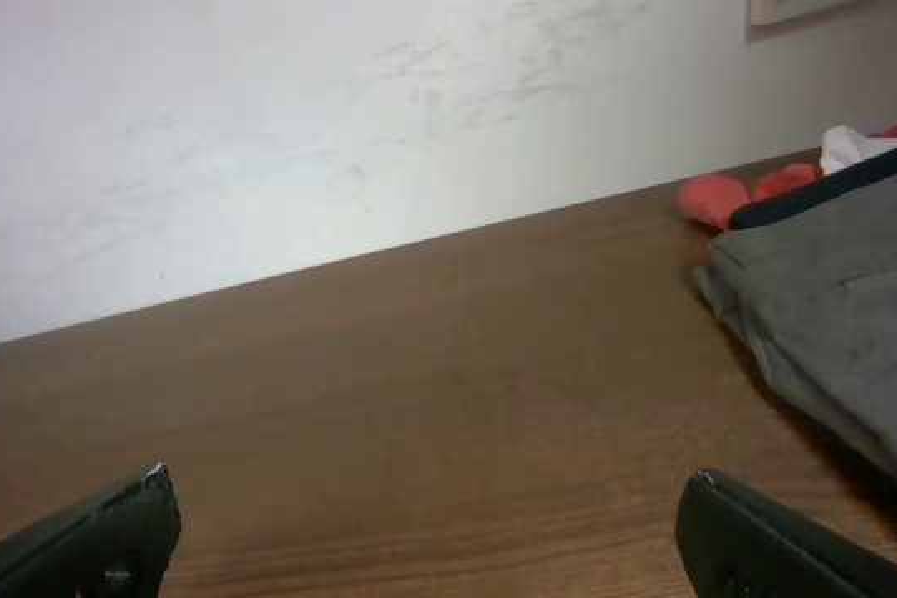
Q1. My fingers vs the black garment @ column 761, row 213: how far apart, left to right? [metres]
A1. For the black garment @ column 761, row 213: 0.26 metres to the right.

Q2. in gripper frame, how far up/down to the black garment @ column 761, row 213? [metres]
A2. The up/down move of the end effector in its own frame that lines it up with the black garment @ column 761, row 213 is 0.04 metres down.

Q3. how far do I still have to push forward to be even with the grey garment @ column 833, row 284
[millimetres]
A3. About 228 millimetres, forward only.

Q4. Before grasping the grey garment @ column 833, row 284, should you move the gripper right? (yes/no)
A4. yes

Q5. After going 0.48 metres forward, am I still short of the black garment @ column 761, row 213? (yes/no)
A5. no

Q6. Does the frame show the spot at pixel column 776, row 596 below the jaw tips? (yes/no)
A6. Yes.

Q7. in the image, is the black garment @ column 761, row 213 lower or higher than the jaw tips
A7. The black garment @ column 761, row 213 is higher in the image.

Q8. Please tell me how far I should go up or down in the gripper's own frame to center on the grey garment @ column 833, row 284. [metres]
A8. The up/down move of the end effector in its own frame that lines it up with the grey garment @ column 833, row 284 is 0.06 metres down.

